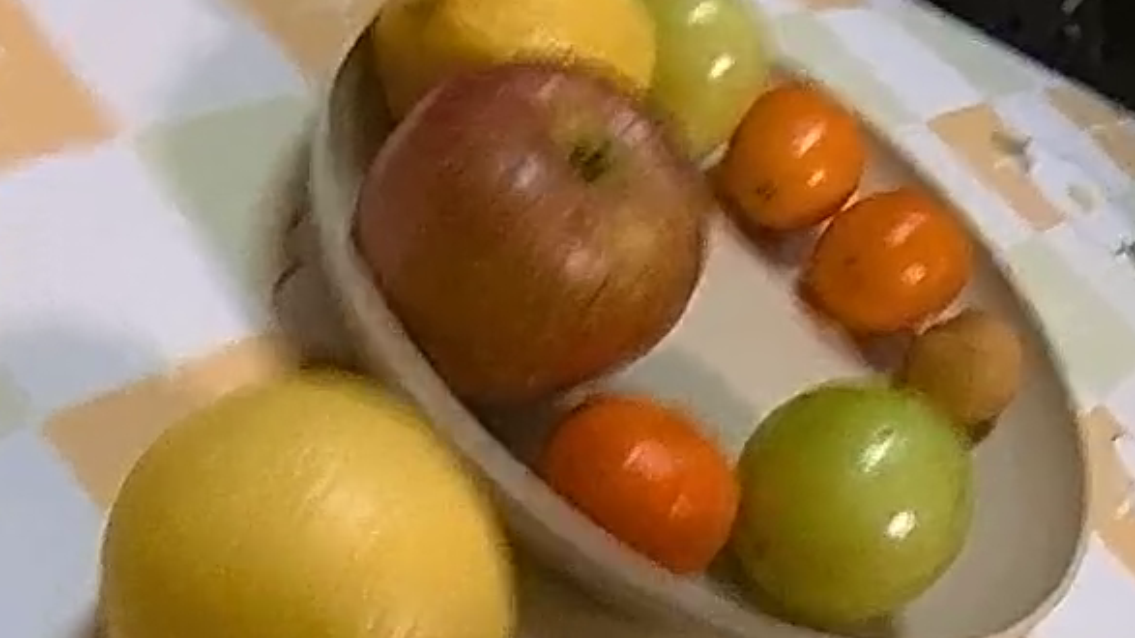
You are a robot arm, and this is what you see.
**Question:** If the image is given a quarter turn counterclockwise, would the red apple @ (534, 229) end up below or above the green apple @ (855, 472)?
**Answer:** Below.

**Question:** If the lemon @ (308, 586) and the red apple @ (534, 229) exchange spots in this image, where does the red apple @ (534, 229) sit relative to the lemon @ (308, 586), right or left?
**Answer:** Left.

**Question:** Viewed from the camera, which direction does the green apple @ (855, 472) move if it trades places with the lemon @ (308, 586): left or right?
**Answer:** Left.

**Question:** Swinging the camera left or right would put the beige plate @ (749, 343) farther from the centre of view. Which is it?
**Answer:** Left.

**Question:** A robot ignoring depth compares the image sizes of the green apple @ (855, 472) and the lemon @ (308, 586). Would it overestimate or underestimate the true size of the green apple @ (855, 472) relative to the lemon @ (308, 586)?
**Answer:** Underestimate.

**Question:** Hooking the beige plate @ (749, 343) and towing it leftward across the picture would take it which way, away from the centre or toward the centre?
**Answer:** Toward the centre.

